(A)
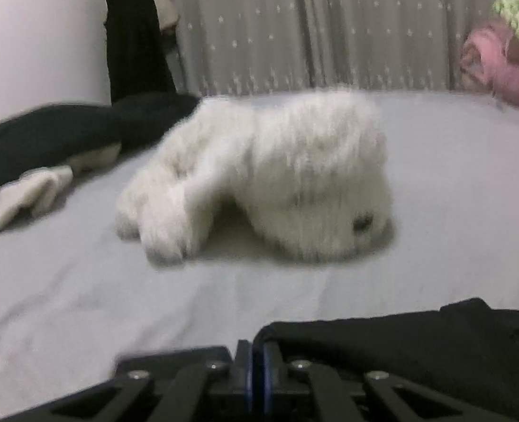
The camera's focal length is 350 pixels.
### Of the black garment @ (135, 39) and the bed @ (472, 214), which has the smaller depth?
the bed

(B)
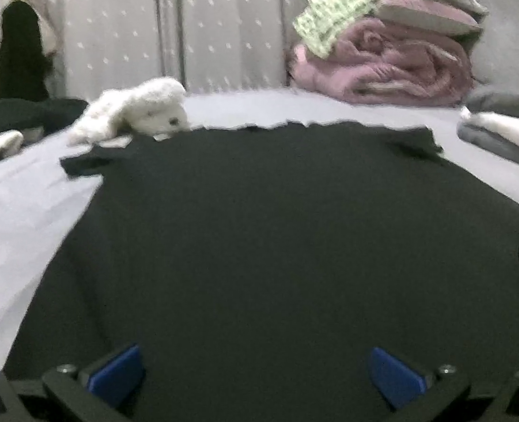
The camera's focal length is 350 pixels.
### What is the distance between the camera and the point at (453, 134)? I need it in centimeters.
65.9 centimetres

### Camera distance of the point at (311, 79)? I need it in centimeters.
131.7 centimetres

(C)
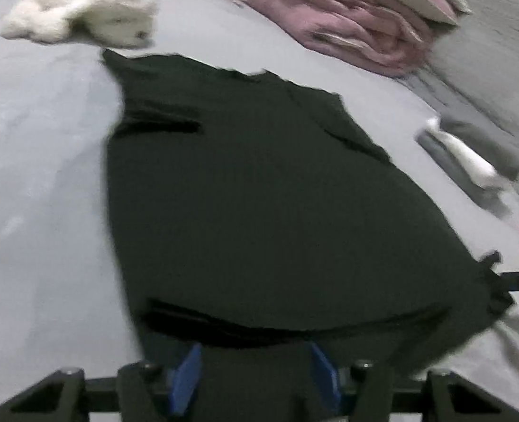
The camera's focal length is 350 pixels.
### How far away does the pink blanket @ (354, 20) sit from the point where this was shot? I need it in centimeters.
98.5 centimetres

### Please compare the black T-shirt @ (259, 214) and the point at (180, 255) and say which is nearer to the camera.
the point at (180, 255)

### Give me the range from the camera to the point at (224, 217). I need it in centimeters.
27.7 centimetres

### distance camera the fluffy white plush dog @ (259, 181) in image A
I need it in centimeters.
24.4 centimetres

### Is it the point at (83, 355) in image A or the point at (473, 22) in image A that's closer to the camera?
the point at (83, 355) in image A

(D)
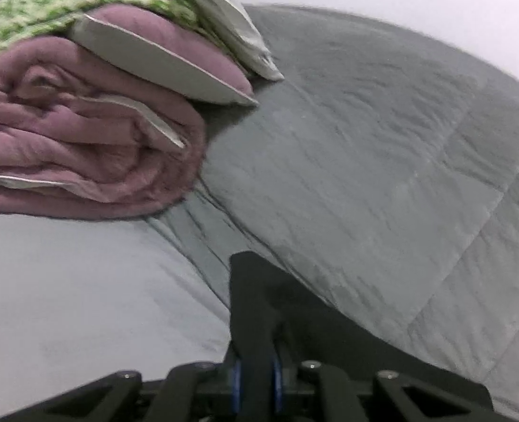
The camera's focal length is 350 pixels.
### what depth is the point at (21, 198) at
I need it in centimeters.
50.2 centimetres

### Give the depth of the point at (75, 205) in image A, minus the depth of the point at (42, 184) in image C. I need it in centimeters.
22.9 centimetres

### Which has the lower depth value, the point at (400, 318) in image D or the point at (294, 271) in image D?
the point at (400, 318) in image D

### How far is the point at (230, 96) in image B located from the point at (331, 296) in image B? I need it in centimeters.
126.7 centimetres

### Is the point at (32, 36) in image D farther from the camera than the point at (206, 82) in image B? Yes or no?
no

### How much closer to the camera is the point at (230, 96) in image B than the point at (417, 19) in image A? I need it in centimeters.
35.6 centimetres

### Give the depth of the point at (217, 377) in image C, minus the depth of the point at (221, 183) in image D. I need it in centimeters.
-55.0 centimetres

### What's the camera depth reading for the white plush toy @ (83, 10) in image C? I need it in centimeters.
43.4 centimetres

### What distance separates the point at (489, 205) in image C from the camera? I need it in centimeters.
62.3 centimetres

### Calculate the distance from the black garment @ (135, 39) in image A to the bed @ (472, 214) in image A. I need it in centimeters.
220.5 centimetres

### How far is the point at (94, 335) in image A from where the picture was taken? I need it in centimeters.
20.4 centimetres

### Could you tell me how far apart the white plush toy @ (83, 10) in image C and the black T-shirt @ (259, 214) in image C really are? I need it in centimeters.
43.8 centimetres

